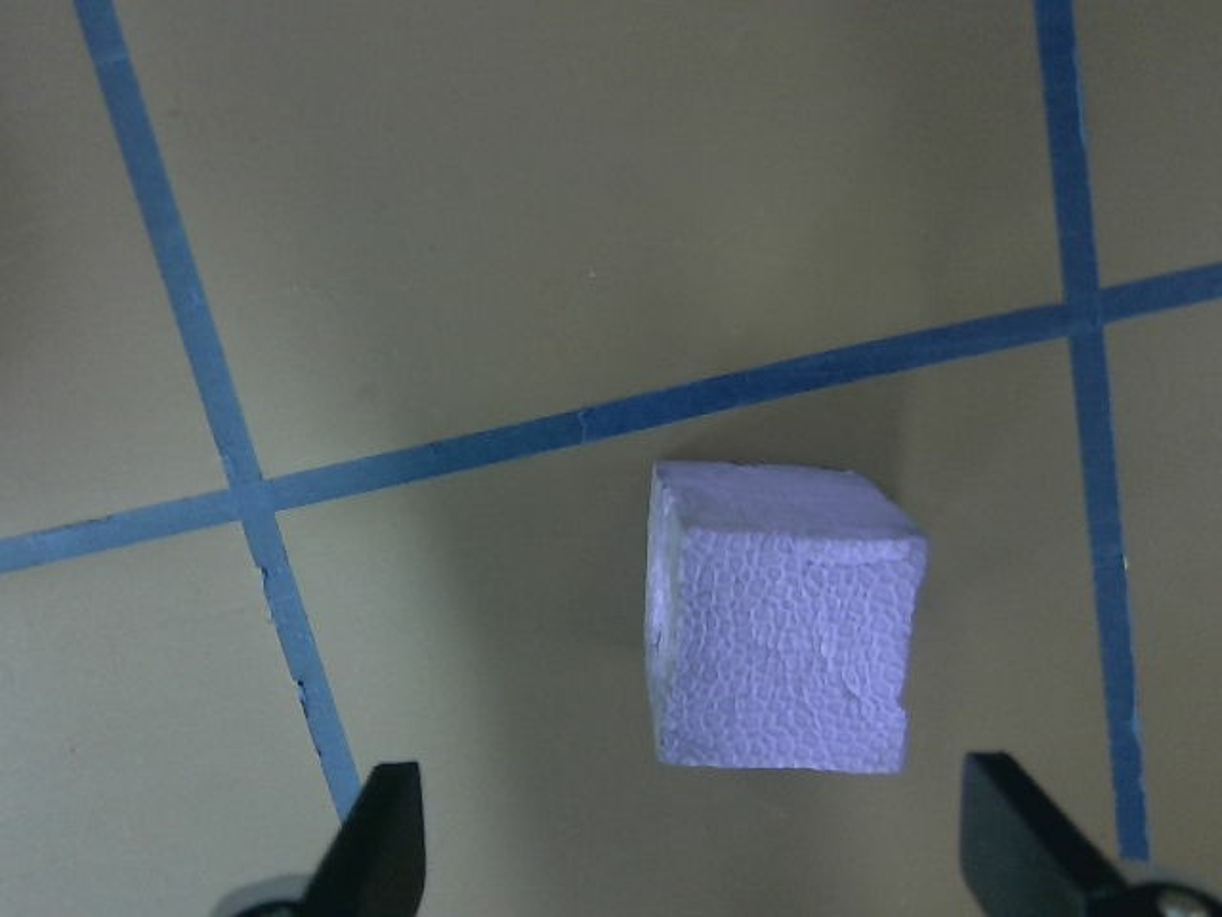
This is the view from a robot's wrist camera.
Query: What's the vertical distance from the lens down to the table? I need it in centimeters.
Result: approx. 24.7 centimeters
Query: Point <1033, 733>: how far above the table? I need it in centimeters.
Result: approx. 0.0 centimeters
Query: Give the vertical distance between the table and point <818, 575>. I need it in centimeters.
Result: approx. 6.4 centimeters
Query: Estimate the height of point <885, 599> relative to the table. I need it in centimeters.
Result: approx. 6.5 centimeters
